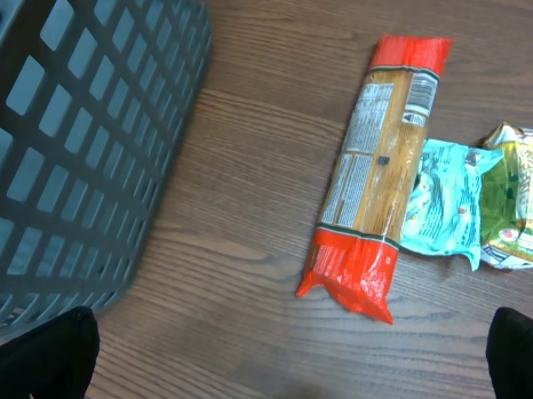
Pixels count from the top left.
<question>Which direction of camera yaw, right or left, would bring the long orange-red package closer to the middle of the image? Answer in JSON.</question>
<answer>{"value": "right"}</answer>
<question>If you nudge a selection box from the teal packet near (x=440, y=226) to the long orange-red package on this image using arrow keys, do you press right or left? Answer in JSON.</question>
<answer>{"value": "left"}</answer>
